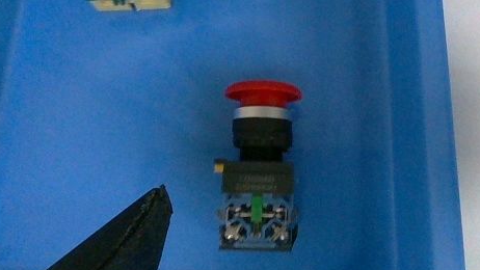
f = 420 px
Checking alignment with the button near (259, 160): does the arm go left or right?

left

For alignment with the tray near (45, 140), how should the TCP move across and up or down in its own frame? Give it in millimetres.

left 143, down 59

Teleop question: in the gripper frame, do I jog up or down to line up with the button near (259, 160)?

down

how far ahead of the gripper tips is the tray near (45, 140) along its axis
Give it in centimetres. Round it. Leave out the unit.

11

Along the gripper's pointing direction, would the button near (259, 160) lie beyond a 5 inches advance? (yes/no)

No

